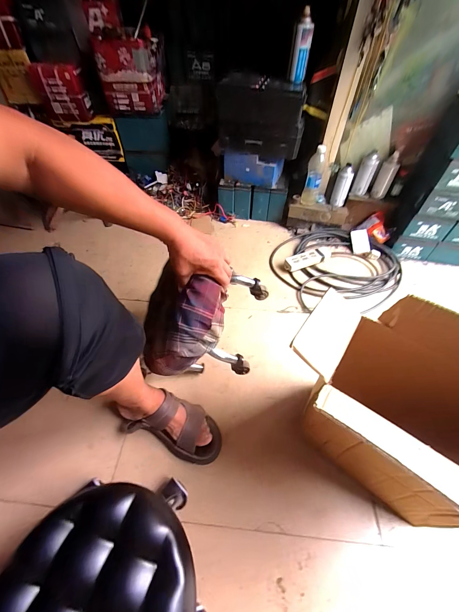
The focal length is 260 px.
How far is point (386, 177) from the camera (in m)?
1.05
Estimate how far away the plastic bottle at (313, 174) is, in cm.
106.3
